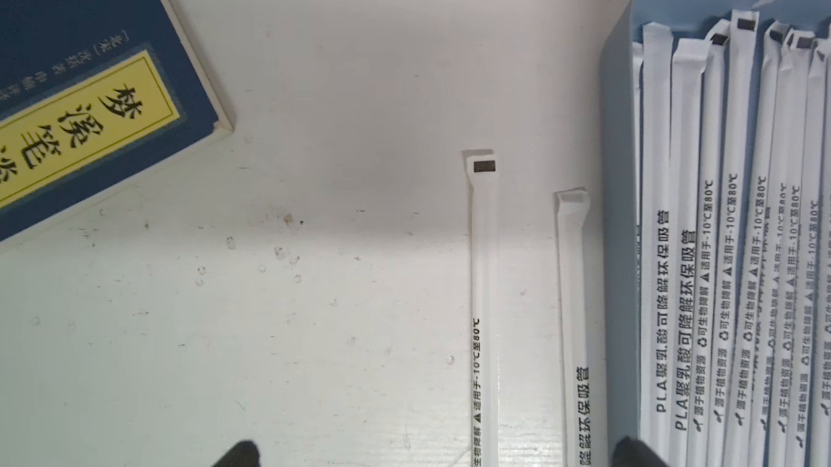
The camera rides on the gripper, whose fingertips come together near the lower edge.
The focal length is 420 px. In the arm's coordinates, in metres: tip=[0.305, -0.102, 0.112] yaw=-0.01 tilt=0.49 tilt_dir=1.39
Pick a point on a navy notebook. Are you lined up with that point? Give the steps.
Navy notebook: at (22, 72)
Going straight down, the gripper lands at: (429, 344)
Offset right in the picture ≈ -0.169 m
Offset up in the picture ≈ 0.111 m
Picture right, in the arm's axes = (cos(yaw), sin(yaw)) = (cos(-0.01), sin(-0.01)) = (1.000, -0.010)
Picture up, in the arm's axes = (-sin(yaw), cos(yaw)) = (0.010, 1.000)
Move = offset right × picture right + offset up × picture up = -0.169 × (1.000, -0.010) + 0.111 × (0.010, 1.000) = (-0.168, 0.113) m
Target = tip + move = (0.305, -0.102) + (-0.168, 0.113) = (0.137, 0.011) m
Distance to move = √((-0.168)² + 0.113²) = 0.202 m
Lined up (within 0.02 m)? 0.202 ≥ 0.02, so no
